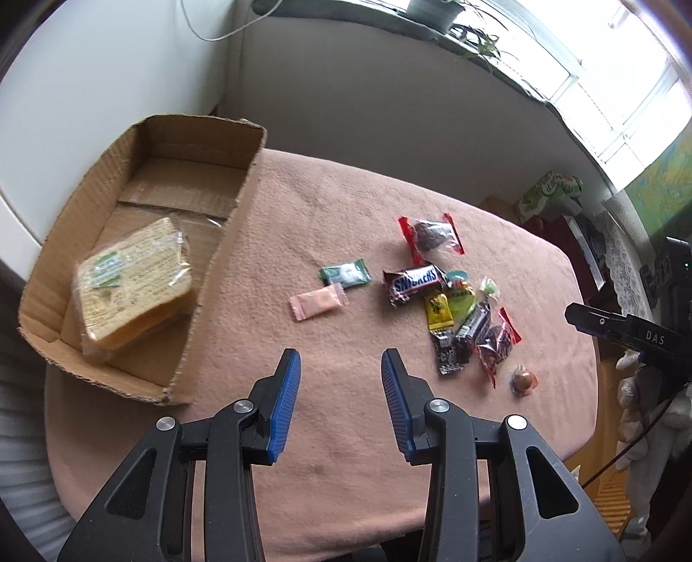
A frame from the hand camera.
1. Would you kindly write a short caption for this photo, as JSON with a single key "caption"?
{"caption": "A robot gripper above a pink-covered table with scattered wrapped sweets"}
2. Tell me how far into the scene the wrapped sandwich near (134, 285) sits, measured from the camera. Answer in cm. Round it.
The camera is 15 centimetres from the wrapped sandwich near (134, 285).
3. How far is the spot at pixel (466, 165) beyond the green packet near (346, 275) as seen from the camera in cm? Round it.
The spot at pixel (466, 165) is 50 centimetres farther back.
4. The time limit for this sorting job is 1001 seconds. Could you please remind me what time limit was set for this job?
1001 seconds
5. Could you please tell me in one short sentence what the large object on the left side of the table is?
It is an open cardboard box.
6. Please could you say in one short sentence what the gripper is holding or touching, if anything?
The gripper is open and is not holding anything.
7. Farther one, the pink tablecloth near (346, 476) or the cardboard box near (208, 277)?
the pink tablecloth
